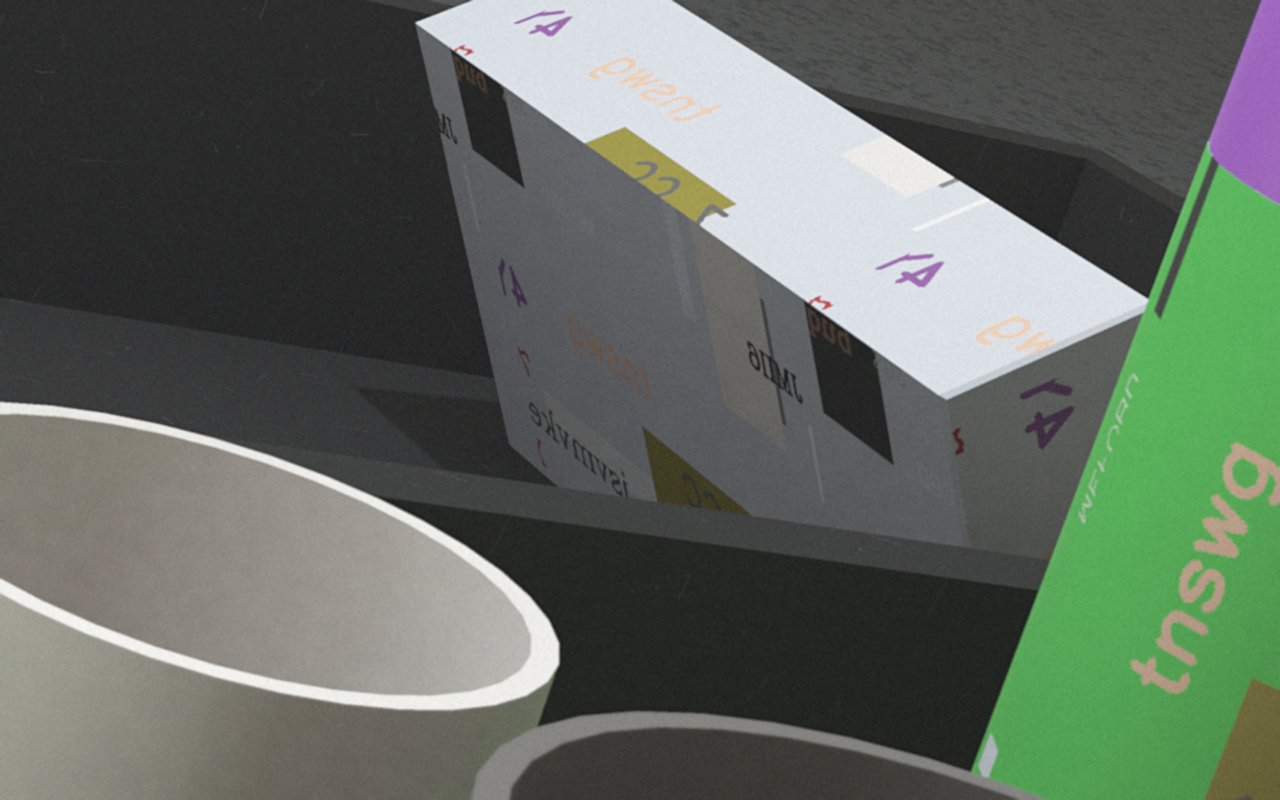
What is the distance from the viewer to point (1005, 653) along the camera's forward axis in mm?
548

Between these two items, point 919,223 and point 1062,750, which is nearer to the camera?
point 1062,750

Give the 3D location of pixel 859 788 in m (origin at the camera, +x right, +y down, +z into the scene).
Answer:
(0.020, 0.035, 0.372)

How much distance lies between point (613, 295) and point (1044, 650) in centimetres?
26.5

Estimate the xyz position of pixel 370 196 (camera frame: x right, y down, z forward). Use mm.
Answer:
(-54, -41, 812)

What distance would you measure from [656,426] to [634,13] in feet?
0.254

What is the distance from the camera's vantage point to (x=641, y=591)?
51.5 cm

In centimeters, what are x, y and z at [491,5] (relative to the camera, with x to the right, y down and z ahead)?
(-2.7, -7.3, 75.4)

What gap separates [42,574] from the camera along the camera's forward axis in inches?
17.84

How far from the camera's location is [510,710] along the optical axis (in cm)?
40.8

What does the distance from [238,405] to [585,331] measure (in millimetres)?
73

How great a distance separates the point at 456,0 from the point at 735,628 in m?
0.759

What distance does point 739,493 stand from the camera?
697 mm

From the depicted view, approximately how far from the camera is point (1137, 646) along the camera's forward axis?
0.443m

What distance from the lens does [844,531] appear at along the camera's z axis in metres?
0.543

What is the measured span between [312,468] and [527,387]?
285 millimetres

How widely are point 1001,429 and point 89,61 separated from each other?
233 millimetres

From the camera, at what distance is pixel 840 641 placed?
1.751 ft

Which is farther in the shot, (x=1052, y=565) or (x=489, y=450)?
(x=489, y=450)

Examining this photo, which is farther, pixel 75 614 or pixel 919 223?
pixel 919 223

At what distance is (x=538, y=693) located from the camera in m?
0.414

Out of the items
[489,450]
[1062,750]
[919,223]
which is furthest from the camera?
[489,450]

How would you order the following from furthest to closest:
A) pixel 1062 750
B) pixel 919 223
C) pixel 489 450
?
pixel 489 450 > pixel 919 223 > pixel 1062 750
